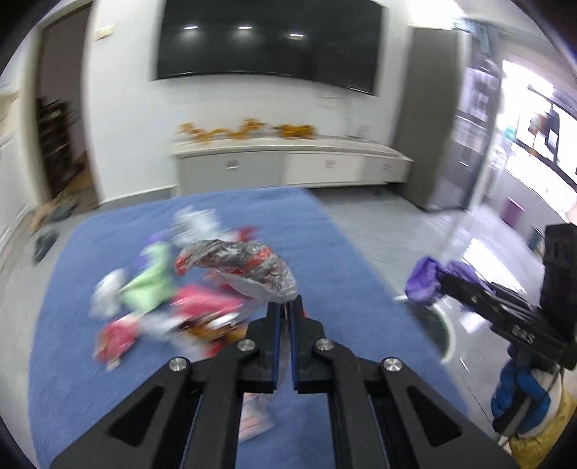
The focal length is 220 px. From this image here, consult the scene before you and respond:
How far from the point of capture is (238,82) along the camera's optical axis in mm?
1079

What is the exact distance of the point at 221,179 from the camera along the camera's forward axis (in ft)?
3.790

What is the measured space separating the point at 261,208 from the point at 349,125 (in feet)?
4.998

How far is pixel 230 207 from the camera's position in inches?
17.56

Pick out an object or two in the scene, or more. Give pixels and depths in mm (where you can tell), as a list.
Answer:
- purple packet (421, 280): 157 mm
- blue cloth (89, 378)

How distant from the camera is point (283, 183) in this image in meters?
1.342

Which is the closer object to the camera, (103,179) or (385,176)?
(103,179)

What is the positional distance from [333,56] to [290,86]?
1.298 ft

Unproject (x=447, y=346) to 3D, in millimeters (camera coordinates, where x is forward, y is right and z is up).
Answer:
(448, 456, -290)

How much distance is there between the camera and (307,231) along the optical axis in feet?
1.340

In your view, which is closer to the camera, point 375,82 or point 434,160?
point 375,82

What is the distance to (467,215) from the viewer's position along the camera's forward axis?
1.871 meters

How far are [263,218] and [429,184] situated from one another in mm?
1747

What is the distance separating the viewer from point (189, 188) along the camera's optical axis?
1.107m

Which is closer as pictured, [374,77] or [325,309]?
[325,309]

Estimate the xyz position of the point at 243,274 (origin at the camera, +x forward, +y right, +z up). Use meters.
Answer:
(0.121, -0.024, -0.017)

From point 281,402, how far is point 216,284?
17.5 centimetres

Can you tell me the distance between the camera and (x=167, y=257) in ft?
0.985
